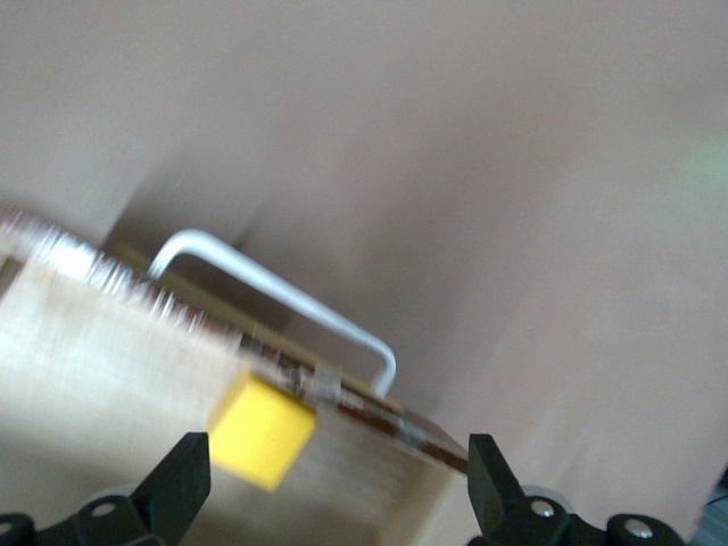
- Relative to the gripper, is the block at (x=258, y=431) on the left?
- Yes.
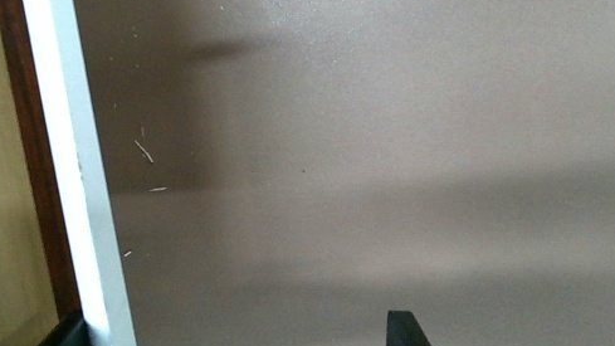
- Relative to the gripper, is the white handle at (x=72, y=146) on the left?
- Yes.
